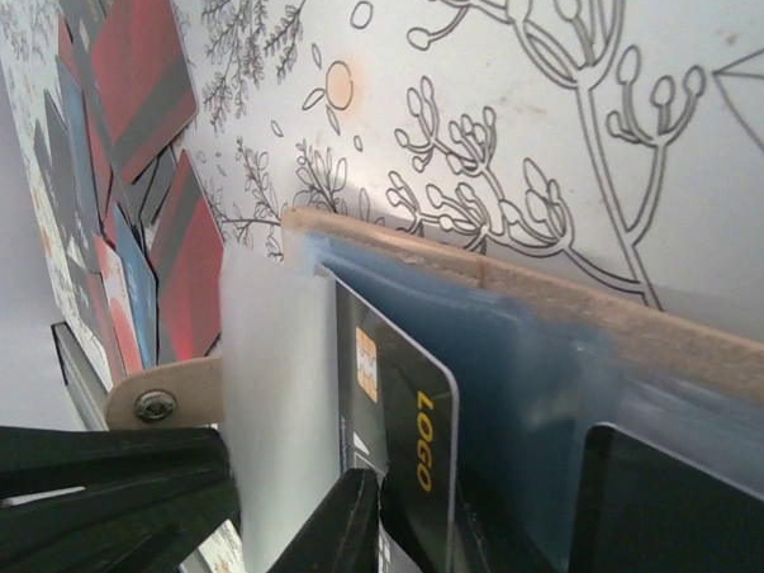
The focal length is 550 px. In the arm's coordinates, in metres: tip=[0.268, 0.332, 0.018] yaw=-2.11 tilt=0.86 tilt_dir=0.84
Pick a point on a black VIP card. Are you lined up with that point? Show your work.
Black VIP card: pixel (395, 386)
Spot straight below the gripper: (418, 496)
Offset right in the picture ≈ 0.001 m
Offset up in the picture ≈ 0.023 m
Picture right, in the arm's axes = (cos(yaw), sin(yaw)) = (cos(-2.11), sin(-2.11)) = (-0.513, -0.858)
Picture up, in the arm's axes = (-sin(yaw), cos(yaw)) = (0.858, -0.513)
Move = offset right · picture right + offset up · picture up = 0.001 · (-0.513, -0.858) + 0.023 · (0.858, -0.513) = (0.019, -0.013) m
Goal = tip + move = (0.268, 0.332) + (0.019, -0.013) = (0.287, 0.319) m
Distance to move = √(0.019² + (-0.013)²) = 0.023 m
Lined up (within 0.02 m)? 0.023 ≥ 0.02, so no
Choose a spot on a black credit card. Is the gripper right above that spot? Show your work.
Black credit card: pixel (679, 538)
Spot straight below the gripper: (418, 496)
Offset right in the picture ≈ 0.040 m
Offset up in the picture ≈ 0.011 m (as if seen from straight overhead; perspective puts the point's pixel below the landing spot)
Picture right, in the arm's axes = (cos(yaw), sin(yaw)) = (cos(-2.11), sin(-2.11)) = (-0.513, -0.858)
Picture up, in the arm's axes = (-sin(yaw), cos(yaw)) = (0.858, -0.513)
Move = offset right · picture right + offset up · picture up = 0.040 · (-0.513, -0.858) + 0.011 · (0.858, -0.513) = (-0.011, -0.040) m
Goal = tip + move = (0.268, 0.332) + (-0.011, -0.040) = (0.257, 0.292) m
Distance to move = √((-0.011)² + (-0.040)²) = 0.041 m
Lined up (within 0.02 m)? 0.041 ≥ 0.02, so no
